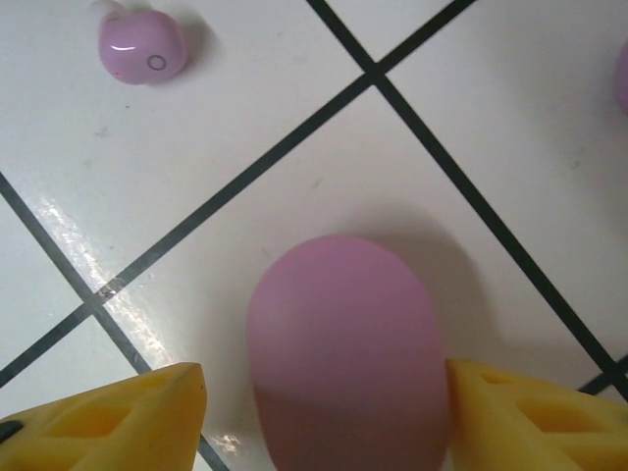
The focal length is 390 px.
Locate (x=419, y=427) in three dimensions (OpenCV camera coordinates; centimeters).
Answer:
(2.2, 3.9, 8.1)

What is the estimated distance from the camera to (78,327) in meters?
0.109

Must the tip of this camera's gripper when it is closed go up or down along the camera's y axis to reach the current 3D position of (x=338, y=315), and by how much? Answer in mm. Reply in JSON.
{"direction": "up", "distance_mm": 18}

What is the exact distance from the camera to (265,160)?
104 mm

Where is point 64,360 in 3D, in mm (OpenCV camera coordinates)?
(-71, 35, 110)

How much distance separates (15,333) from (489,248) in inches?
5.29

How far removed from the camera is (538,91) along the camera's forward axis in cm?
9.9

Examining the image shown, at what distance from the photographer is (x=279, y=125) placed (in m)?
0.104

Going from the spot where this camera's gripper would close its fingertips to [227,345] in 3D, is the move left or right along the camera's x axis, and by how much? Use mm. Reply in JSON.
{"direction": "left", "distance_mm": 26}

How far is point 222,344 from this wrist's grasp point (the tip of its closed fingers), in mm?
31

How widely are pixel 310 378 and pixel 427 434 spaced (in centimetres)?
2.7

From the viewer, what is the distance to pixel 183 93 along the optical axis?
10.5 centimetres

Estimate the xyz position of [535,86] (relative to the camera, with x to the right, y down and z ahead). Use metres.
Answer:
(0.057, -0.039, 0.099)

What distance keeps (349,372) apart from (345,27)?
0.086 metres

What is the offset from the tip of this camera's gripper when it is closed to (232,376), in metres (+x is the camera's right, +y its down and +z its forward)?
(-0.025, 0.003, 0.013)

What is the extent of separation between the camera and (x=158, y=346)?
0.353 feet

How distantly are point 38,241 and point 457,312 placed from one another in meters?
0.118

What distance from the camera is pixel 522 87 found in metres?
0.099

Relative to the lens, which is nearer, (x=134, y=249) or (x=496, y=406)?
(x=496, y=406)

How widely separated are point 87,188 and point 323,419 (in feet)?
0.287

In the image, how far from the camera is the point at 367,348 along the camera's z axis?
81 mm

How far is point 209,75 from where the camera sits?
104 mm

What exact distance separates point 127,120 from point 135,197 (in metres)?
0.022

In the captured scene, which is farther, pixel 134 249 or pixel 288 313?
pixel 134 249

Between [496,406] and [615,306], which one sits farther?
[615,306]
